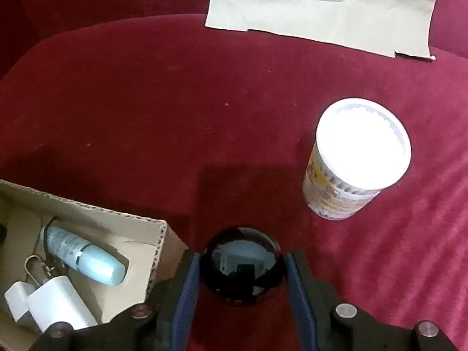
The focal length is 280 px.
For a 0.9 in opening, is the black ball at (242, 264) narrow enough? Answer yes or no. No
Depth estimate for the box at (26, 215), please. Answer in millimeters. ~216 mm
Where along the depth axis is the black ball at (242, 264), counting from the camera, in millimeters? ~110 mm
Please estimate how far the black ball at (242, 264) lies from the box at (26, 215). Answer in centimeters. ~24.1 cm
